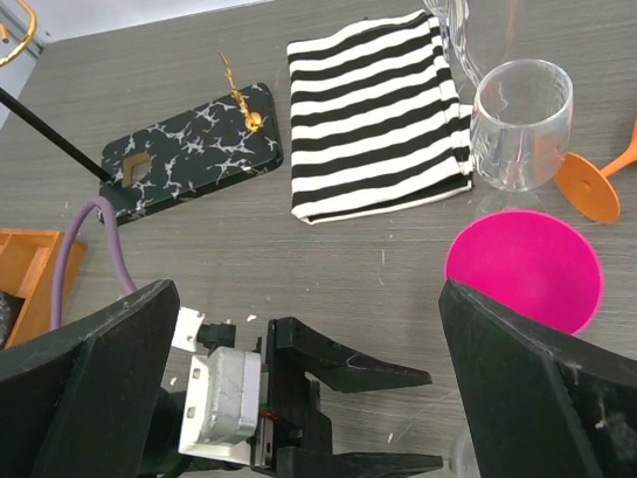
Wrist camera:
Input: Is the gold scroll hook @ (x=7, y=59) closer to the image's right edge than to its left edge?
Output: no
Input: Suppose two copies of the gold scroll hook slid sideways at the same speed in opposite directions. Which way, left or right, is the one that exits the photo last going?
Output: right
